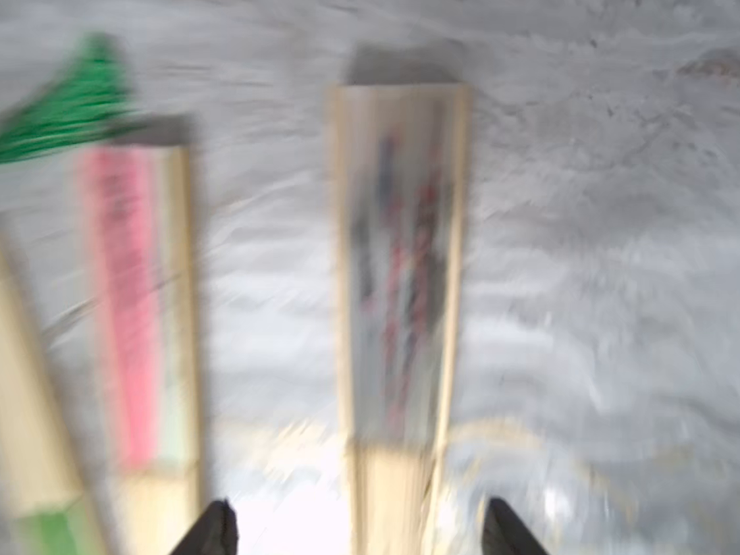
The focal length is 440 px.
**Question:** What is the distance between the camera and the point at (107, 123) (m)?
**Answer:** 0.146

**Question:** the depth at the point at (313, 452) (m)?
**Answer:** 0.159

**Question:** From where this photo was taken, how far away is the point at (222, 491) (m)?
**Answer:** 0.168

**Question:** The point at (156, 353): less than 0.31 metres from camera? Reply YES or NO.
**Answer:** YES

